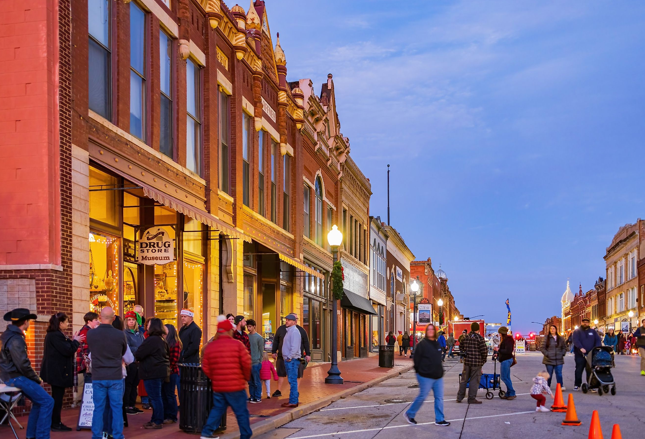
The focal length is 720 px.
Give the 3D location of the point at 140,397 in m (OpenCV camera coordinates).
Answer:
(-3.49, 3.41, 13.83)

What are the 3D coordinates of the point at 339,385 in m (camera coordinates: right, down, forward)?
(0.48, 4.73, 20.62)

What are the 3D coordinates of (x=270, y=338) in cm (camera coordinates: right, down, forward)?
(-192, 438, 2661)

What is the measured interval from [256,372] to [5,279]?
5655 millimetres

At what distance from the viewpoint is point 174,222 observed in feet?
59.6

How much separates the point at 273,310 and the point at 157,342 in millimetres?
15703

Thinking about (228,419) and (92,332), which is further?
(228,419)

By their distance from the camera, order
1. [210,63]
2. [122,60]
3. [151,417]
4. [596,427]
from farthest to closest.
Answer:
1. [210,63]
2. [122,60]
3. [151,417]
4. [596,427]

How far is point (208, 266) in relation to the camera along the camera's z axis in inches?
784

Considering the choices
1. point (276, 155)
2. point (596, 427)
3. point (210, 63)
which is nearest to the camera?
point (596, 427)

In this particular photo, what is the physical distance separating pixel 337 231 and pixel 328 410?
8326 mm

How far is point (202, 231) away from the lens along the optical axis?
19.8 m

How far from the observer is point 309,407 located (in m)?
14.8

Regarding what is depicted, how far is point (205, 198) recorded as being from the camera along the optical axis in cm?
1968

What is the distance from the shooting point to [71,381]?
10.7m

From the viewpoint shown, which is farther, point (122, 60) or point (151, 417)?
point (122, 60)

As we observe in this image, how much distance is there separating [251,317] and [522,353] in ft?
182

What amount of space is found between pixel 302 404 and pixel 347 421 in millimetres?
2087

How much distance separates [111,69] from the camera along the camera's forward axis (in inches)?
594

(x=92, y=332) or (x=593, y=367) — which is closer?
(x=92, y=332)

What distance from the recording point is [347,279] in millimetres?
39559

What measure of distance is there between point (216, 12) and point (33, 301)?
35.6 feet

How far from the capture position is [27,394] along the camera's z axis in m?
9.22
